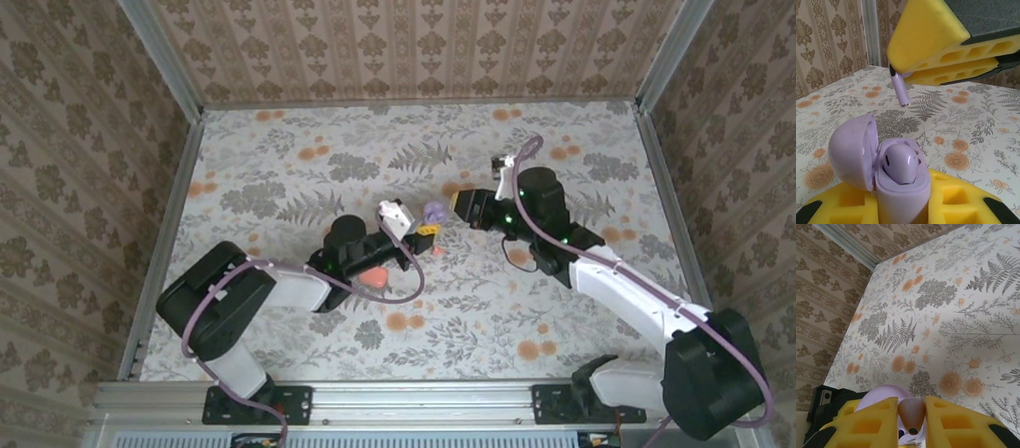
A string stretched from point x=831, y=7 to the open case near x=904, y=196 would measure 66 cm.
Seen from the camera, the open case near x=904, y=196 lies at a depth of 6 cm.
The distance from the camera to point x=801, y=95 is 54 cm.
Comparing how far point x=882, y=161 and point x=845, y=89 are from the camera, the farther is point x=845, y=89.
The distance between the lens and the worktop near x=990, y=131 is 37 cm.
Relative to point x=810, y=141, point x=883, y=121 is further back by 6 cm.
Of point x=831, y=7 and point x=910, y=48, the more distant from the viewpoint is point x=831, y=7.
